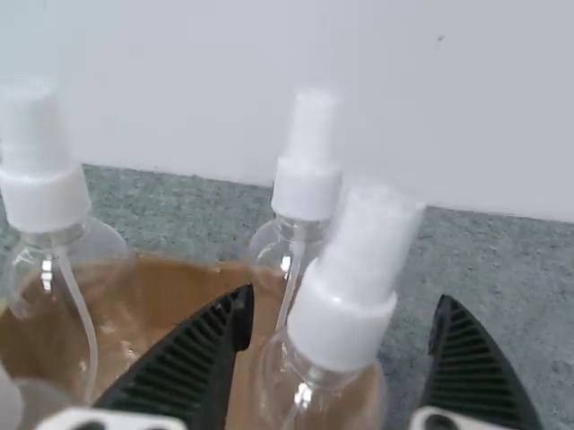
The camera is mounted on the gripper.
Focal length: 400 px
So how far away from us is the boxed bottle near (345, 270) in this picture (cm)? 9.0
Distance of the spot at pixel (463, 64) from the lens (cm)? 27.4
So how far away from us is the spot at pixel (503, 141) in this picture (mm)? 305
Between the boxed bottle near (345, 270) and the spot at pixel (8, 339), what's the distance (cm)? 15.4
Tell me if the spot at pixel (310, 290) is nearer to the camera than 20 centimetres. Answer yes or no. Yes.
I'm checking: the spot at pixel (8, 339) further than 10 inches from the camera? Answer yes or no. No.
